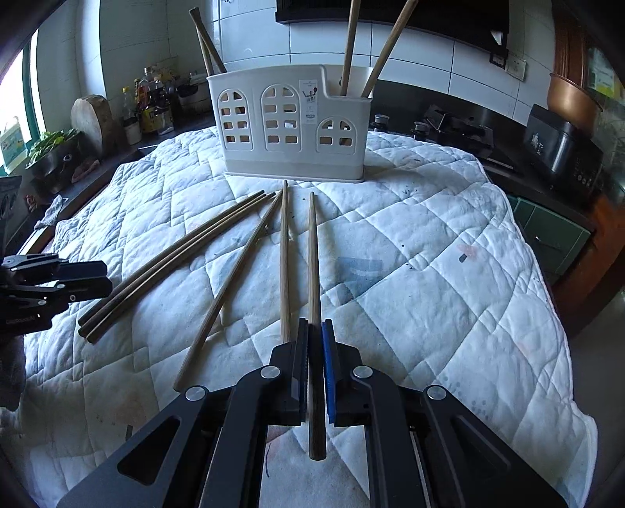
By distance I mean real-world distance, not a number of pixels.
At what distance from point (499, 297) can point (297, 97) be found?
27.5 cm

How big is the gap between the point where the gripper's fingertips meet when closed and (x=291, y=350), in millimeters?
34

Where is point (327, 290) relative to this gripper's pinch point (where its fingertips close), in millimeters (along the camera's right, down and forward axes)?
(11, -19, 44)

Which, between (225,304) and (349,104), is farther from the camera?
(349,104)

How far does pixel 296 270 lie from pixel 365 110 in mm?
185

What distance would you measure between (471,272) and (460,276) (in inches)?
0.59

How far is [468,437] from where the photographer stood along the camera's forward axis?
4.5cm

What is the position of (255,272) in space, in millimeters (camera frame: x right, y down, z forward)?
(-43, 5, 185)

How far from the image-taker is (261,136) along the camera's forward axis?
25.3 centimetres

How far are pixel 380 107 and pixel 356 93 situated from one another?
27.82 inches

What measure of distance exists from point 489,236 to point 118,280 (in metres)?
0.388

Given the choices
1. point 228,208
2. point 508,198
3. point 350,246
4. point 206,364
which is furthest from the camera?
point 508,198

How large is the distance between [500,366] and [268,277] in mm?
189

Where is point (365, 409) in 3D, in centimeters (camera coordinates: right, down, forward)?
(1.8, 4.6, 6.7)

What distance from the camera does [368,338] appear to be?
146 millimetres

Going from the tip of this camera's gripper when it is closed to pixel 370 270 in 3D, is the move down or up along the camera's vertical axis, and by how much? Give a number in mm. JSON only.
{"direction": "up", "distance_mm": 33}

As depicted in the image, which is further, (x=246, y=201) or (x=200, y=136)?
(x=200, y=136)

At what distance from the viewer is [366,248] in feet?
0.661

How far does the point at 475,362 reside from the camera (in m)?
0.127

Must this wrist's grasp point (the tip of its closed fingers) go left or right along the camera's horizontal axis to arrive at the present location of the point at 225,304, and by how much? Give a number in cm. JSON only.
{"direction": "left", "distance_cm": 6.3}

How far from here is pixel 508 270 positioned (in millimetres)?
179

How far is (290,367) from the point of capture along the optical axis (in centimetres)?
8.7

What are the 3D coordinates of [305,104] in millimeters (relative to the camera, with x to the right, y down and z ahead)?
(-6, -171, 214)

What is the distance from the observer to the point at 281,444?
0.337 ft

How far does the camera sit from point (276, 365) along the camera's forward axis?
3.44 inches

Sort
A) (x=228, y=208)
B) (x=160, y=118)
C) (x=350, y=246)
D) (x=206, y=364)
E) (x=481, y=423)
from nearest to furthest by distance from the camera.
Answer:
1. (x=481, y=423)
2. (x=206, y=364)
3. (x=350, y=246)
4. (x=228, y=208)
5. (x=160, y=118)

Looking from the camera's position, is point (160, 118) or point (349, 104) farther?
point (160, 118)
